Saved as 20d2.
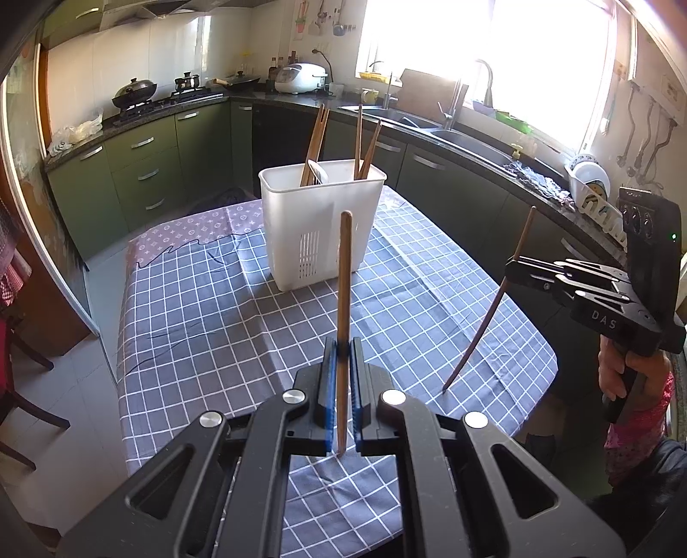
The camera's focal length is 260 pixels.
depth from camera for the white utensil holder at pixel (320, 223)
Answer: 30.2 cm
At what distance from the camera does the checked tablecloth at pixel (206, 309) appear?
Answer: 32.6 cm
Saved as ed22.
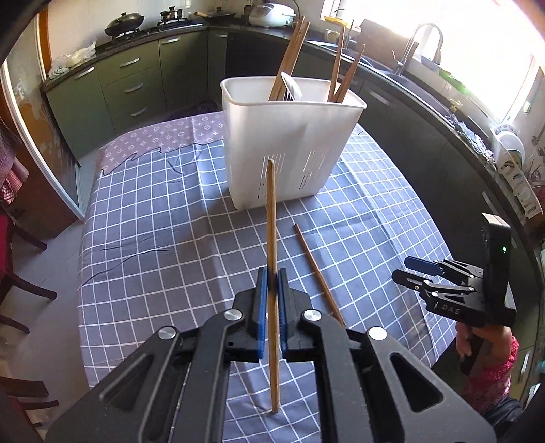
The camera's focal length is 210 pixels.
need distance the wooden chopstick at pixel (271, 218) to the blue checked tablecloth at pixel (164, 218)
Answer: 19.3 cm
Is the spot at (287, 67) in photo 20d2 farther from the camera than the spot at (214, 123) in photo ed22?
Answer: yep
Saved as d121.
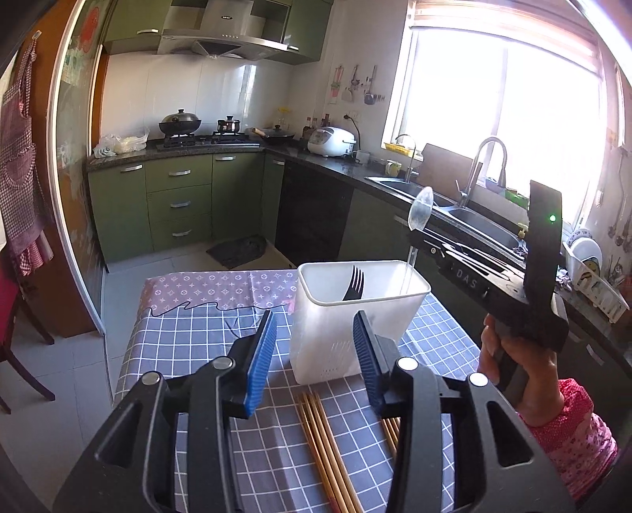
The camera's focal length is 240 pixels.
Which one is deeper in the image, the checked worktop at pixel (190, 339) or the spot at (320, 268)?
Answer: the checked worktop at pixel (190, 339)
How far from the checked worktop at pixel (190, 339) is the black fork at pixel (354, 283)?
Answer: 25.5 cm
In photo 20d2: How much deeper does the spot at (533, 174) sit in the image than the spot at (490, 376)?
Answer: 48.8 cm
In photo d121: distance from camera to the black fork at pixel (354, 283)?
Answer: 27.0 cm
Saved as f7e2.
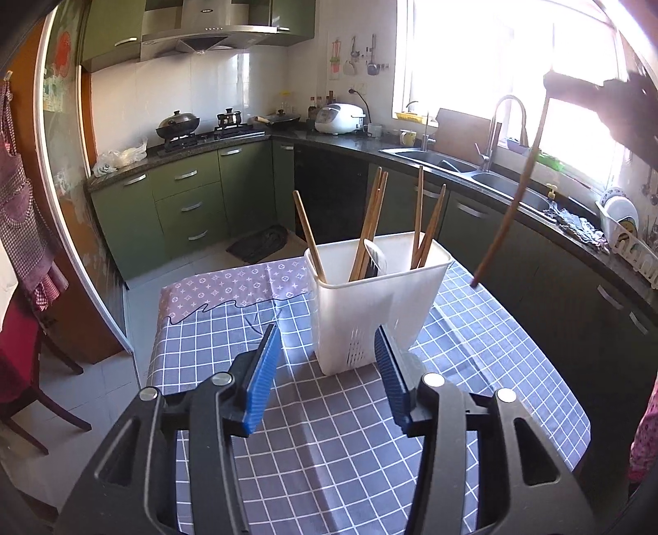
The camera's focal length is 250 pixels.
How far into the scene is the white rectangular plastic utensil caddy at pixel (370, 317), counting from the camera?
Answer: 24.5 cm
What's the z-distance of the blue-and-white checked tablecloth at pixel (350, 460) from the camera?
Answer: 21.5 cm
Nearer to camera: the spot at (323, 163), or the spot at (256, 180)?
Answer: the spot at (323, 163)
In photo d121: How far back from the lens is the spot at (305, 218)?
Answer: 147.4 cm
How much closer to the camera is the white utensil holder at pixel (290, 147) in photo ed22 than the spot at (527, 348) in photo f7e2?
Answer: 11.6 cm
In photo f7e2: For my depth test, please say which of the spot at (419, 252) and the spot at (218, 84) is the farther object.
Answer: the spot at (218, 84)
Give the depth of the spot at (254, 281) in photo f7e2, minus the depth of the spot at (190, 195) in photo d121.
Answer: -102.6 cm
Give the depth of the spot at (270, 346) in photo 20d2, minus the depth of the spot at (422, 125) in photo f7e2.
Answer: -98.8 cm
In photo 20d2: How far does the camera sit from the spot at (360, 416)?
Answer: 7.3 cm
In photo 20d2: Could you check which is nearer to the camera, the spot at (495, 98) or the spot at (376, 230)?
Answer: the spot at (376, 230)
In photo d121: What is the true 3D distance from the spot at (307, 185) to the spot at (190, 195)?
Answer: 81.2 cm
